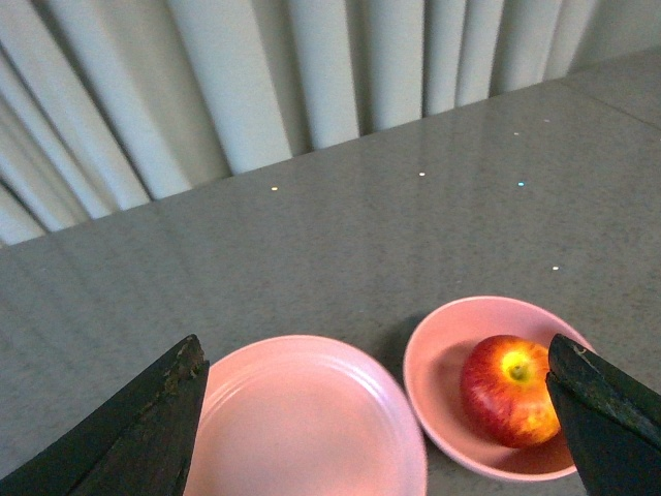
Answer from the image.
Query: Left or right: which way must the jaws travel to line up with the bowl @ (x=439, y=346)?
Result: right
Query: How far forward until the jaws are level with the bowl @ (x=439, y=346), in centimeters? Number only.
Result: 17.3
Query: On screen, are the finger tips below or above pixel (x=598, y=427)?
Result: above
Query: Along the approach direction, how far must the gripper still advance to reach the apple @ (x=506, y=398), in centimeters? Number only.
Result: 10.5
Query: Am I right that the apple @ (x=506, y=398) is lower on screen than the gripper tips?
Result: yes
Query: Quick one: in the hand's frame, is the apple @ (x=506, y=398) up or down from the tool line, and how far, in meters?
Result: 0.143 down
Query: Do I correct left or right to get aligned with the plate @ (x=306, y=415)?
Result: left
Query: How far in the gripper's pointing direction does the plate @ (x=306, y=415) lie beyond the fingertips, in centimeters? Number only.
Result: 14.0
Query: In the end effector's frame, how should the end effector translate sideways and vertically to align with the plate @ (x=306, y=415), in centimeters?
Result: 2.8 to the left, then 20.4 down
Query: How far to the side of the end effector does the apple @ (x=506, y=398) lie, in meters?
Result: 0.105 to the right
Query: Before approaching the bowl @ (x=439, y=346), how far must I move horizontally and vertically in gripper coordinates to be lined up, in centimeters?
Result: 7.9 to the right, then 16.2 down
